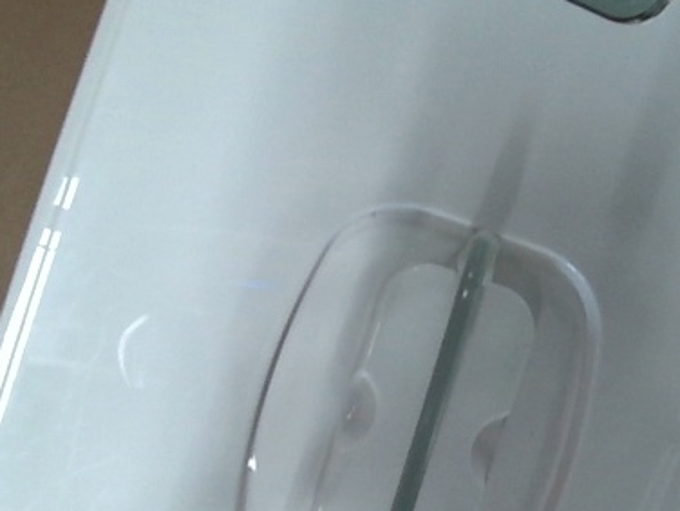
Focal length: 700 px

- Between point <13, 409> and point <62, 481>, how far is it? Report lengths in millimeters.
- 24 mm.
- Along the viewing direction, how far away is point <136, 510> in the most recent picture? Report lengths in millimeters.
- 209 mm.
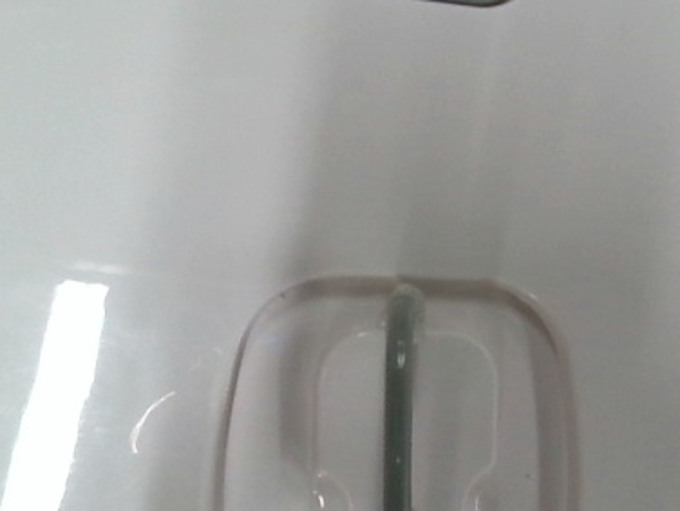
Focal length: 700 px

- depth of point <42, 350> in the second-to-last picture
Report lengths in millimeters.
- 204 mm.
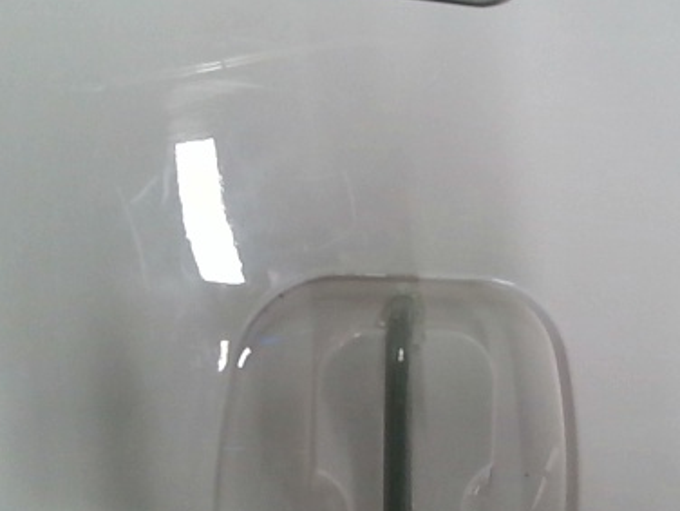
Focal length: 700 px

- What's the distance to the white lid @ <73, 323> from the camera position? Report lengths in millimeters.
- 181 mm.
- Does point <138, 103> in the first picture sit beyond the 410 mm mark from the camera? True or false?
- False.
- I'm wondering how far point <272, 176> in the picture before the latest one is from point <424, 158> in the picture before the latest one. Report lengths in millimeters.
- 41 mm.
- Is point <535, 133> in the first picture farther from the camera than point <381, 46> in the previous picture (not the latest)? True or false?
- True.
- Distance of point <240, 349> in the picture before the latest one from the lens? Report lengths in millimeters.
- 190 mm.
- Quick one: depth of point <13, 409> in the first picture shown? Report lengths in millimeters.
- 203 mm.
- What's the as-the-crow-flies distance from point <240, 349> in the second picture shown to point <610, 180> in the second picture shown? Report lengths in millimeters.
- 112 mm.
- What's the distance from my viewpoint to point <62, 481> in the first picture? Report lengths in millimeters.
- 205 mm.
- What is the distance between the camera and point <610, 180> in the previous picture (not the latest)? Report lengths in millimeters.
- 190 mm.
